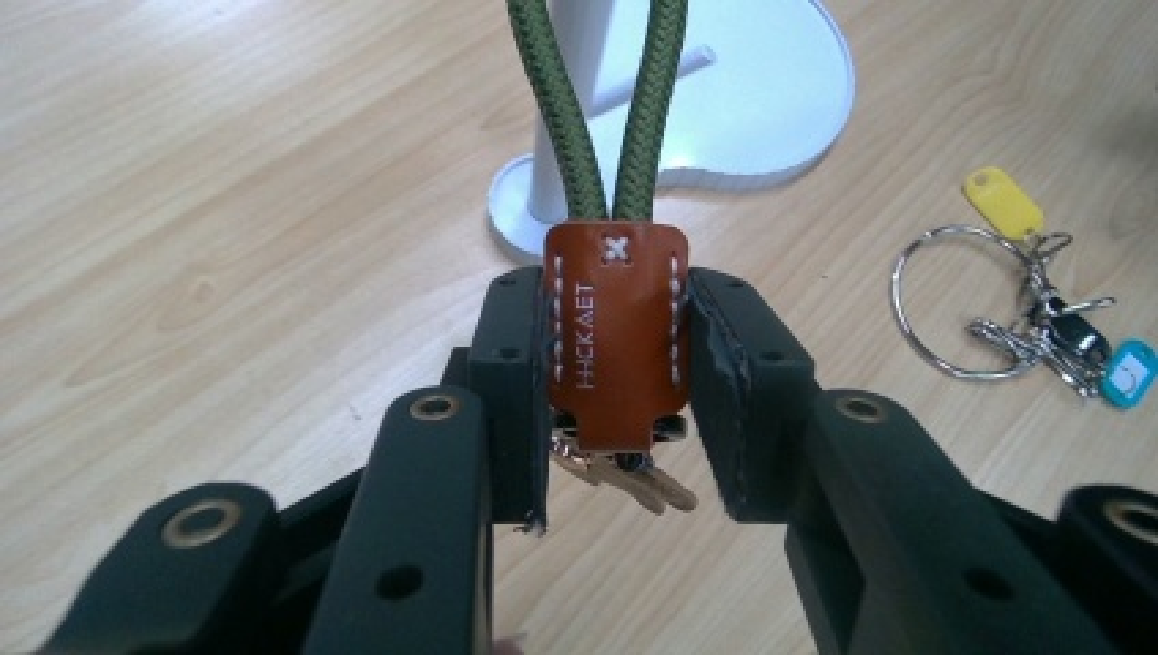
[request] What's the physical length of the yellow tag located at (995, 195) (m)?
[reply] 0.047m
